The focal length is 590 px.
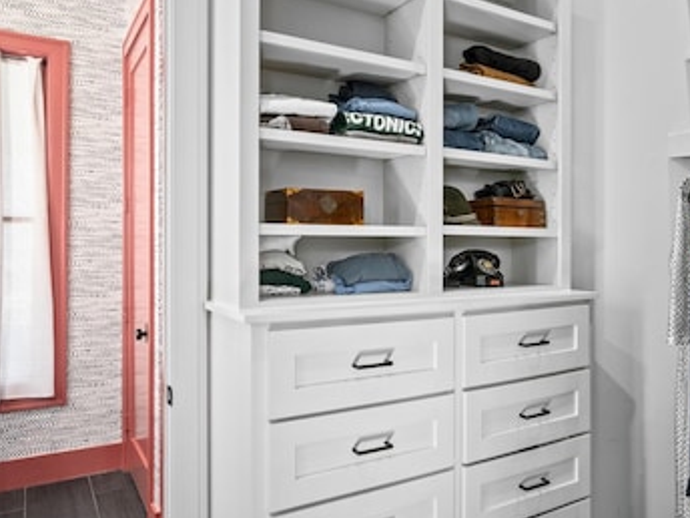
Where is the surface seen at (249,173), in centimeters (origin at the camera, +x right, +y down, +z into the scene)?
(-22, -21, 146)

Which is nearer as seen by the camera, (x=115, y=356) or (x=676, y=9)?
(x=676, y=9)

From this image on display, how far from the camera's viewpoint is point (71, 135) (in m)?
3.32

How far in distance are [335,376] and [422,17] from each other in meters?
1.04

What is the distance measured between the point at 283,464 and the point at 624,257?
144 centimetres

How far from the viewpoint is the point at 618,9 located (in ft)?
6.72

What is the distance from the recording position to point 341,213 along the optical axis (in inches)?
66.1

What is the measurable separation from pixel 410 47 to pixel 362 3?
203 mm

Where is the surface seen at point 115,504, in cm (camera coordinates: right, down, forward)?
(-107, 117, 304)

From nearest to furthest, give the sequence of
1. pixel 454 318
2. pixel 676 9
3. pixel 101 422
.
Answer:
pixel 454 318 → pixel 676 9 → pixel 101 422

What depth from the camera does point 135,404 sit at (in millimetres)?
3164

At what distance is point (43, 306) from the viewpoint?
328 centimetres

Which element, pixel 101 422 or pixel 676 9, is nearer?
pixel 676 9

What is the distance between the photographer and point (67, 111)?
3.28 meters

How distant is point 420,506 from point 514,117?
1337 mm

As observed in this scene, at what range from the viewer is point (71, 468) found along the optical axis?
11.0 ft

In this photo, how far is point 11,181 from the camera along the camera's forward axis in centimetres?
324

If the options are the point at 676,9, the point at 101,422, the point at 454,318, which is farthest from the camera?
the point at 101,422

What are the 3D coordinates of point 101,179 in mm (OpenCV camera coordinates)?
(-1289, -433, 3399)

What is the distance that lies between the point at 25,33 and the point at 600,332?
3.09 meters

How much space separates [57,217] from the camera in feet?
10.8

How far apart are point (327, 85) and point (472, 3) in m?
0.51
